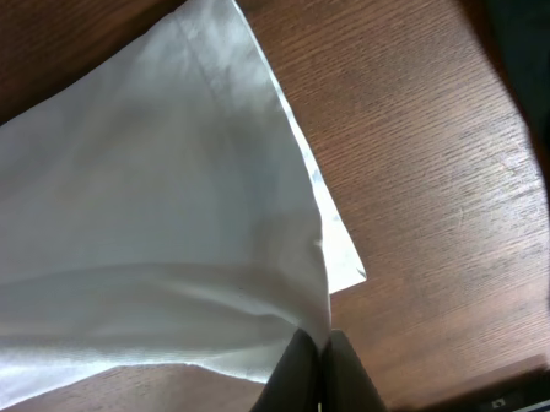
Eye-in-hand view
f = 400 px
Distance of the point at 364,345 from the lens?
The point at 364,345 sits 278mm from the camera.
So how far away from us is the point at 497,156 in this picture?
Along the camera's viewing axis, the point at 497,156 is 205mm out.
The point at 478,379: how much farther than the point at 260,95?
Seen from the camera, the point at 478,379 lies further off than the point at 260,95 by about 98mm.
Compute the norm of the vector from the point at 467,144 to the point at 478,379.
Between the point at 467,144 and the point at 478,379, the distance is 196mm.
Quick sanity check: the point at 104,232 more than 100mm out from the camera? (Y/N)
Y.
